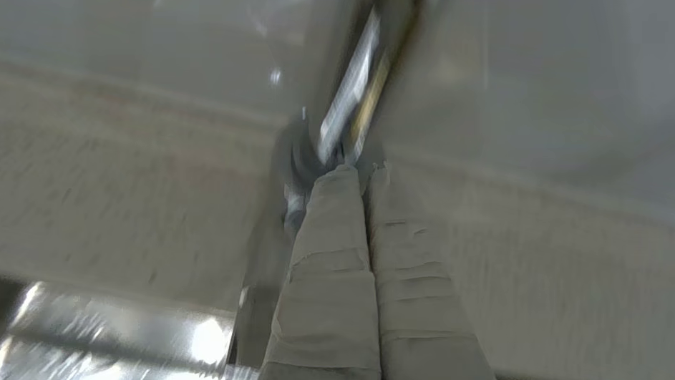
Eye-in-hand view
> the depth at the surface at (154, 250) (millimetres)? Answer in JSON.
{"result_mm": 243}
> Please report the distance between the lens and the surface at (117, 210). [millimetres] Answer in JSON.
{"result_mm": 247}
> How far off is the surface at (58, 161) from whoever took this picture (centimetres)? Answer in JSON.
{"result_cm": 24.9}
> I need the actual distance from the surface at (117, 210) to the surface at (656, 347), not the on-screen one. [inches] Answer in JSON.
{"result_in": 13.0}
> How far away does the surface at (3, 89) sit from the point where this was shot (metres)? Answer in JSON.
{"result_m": 0.249}
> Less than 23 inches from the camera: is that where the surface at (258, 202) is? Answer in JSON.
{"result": true}
